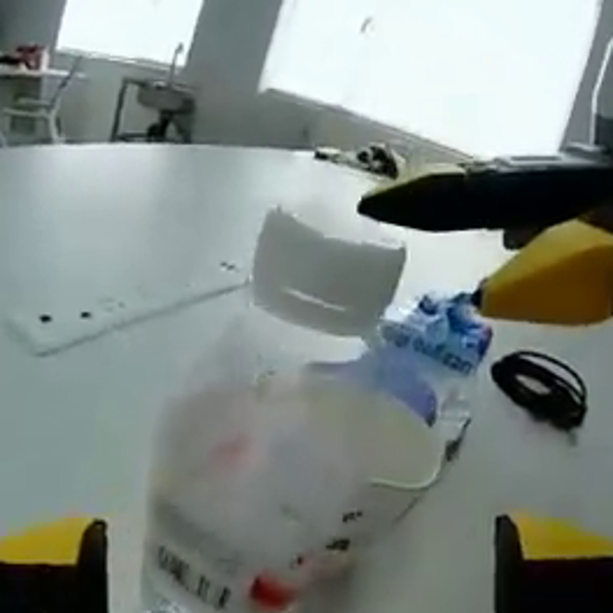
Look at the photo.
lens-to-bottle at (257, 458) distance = 11 centimeters
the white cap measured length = 3 centimeters
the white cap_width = 2 centimeters
